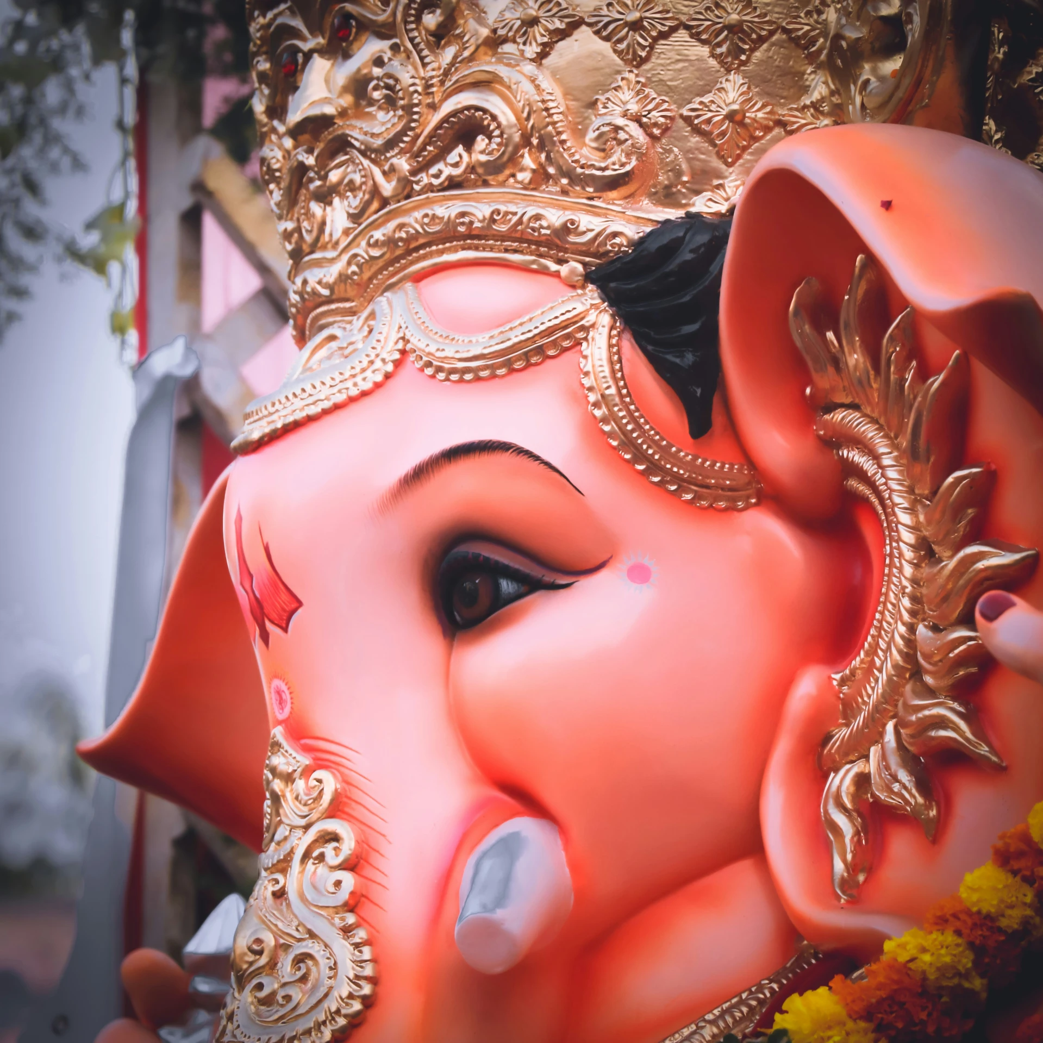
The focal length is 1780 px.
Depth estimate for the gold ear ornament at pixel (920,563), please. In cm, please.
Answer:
Roughly 113 cm.
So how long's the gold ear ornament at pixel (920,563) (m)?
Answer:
I'd put the gold ear ornament at pixel (920,563) at 0.41 m.
